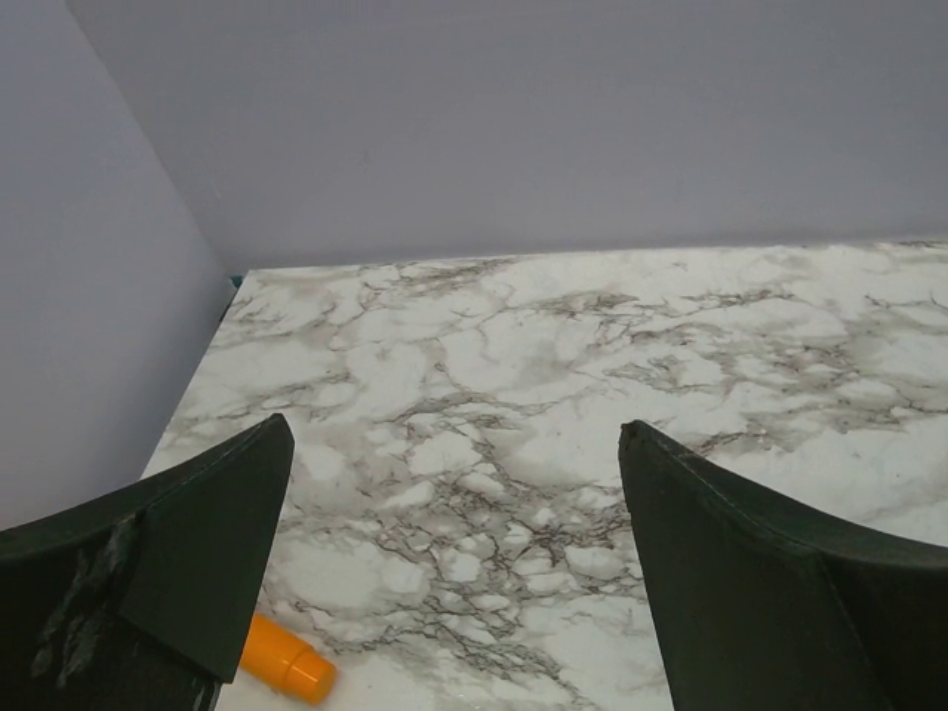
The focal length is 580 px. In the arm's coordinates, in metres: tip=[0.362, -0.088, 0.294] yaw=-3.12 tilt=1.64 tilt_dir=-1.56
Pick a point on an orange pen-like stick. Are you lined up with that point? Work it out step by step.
Orange pen-like stick: pixel (277, 658)
Going straight down, the gripper lands at: (521, 709)
Gap right in the picture: about -0.149 m
Gap up in the picture: about 0.025 m
Picture right, in the arm's axes = (cos(yaw), sin(yaw)) = (cos(-3.12), sin(-3.12)) = (-1.000, -0.022)
Picture up, in the arm's axes = (-sin(yaw), cos(yaw)) = (0.022, -1.000)
Move = gap right * picture right + gap up * picture up = -0.149 * (-1.000, -0.022) + 0.025 * (0.022, -1.000) = (0.150, -0.022) m
New position = tip + move = (0.362, -0.088) + (0.150, -0.022) = (0.512, -0.110) m
Distance to move = sqrt(0.150^2 + (-0.022)^2) = 0.152 m
Lined up (within 0.02 m)? 0.152 >= 0.02, so no
